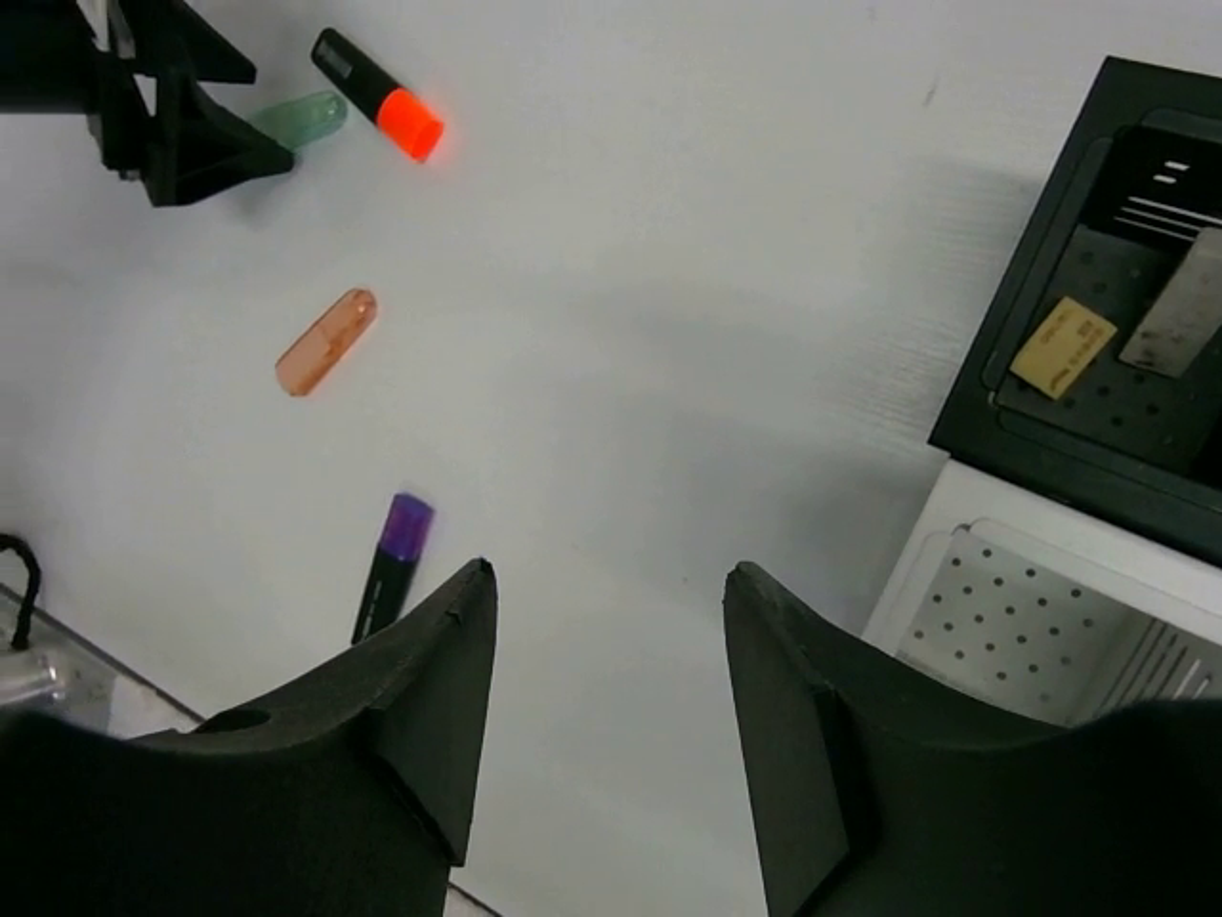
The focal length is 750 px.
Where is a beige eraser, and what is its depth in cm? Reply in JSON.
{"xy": [1064, 346], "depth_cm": 27.3}
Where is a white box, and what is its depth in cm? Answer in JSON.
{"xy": [1032, 612], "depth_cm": 29.5}
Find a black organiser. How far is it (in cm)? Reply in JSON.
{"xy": [1041, 230], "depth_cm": 19.5}
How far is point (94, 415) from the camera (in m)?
0.567
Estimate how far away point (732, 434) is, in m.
0.365
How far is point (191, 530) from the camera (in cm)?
53.0
